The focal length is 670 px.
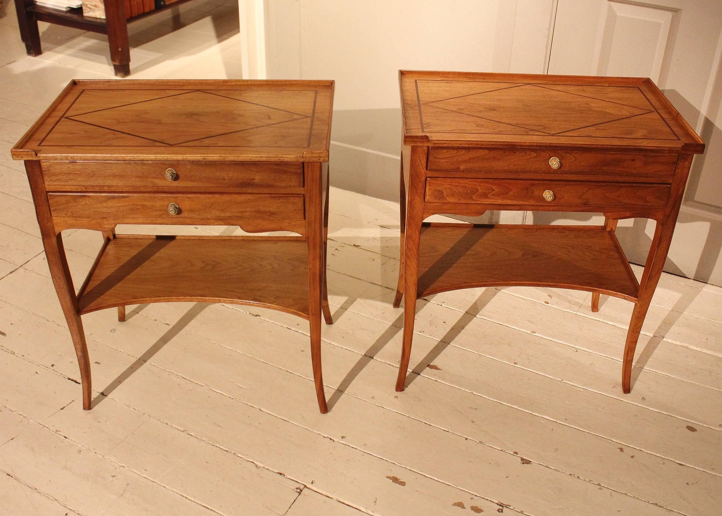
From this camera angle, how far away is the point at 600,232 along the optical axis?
225 cm

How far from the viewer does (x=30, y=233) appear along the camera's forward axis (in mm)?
2760

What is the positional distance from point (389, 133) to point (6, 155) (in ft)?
6.18

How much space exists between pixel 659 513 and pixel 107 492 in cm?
143

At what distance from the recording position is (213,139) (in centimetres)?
165

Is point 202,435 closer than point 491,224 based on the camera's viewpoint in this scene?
Yes

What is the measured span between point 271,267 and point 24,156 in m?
0.76

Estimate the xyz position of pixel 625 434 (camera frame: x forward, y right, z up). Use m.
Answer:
(1.94, 0.77, -0.51)

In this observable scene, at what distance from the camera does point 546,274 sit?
6.64 feet

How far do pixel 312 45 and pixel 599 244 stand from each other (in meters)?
1.48

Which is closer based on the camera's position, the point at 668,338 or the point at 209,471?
the point at 209,471

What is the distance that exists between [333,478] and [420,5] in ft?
5.89

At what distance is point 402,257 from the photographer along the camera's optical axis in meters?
2.26

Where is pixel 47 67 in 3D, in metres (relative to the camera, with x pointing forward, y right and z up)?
(4.11, -1.93, 1.17)

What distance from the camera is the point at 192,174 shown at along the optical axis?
1591mm

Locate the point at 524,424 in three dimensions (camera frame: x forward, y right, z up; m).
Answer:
(1.96, 0.48, -0.49)

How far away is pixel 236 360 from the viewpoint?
7.10 ft

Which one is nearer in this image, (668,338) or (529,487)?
(529,487)

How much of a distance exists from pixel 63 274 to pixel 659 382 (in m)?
1.80

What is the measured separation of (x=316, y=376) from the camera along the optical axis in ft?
6.26

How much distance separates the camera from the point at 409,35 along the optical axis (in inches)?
105
